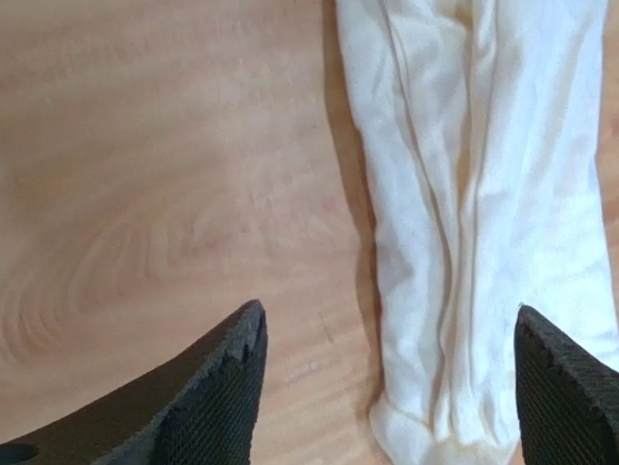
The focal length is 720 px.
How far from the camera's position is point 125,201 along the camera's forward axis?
0.207m

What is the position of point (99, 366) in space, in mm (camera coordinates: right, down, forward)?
(-60, 39, 216)

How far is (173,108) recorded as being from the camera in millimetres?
205

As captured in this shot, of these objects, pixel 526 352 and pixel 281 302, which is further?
pixel 281 302

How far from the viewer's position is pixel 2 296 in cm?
20.2

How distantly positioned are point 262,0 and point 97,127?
58mm

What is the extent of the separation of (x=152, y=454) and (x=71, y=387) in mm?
143

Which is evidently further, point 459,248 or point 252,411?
point 459,248

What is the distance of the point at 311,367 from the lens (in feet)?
0.802

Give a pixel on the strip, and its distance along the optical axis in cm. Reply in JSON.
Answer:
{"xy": [489, 155], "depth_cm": 22.1}

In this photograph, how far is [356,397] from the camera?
0.835 feet

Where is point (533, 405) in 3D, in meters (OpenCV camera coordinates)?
(0.039, 0.030, 0.123)

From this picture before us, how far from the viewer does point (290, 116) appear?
8.61 inches

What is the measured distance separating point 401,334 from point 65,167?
0.117 meters

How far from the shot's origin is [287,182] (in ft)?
0.735

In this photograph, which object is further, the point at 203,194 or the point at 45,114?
the point at 203,194

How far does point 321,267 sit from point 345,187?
0.027m

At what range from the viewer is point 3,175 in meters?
0.194
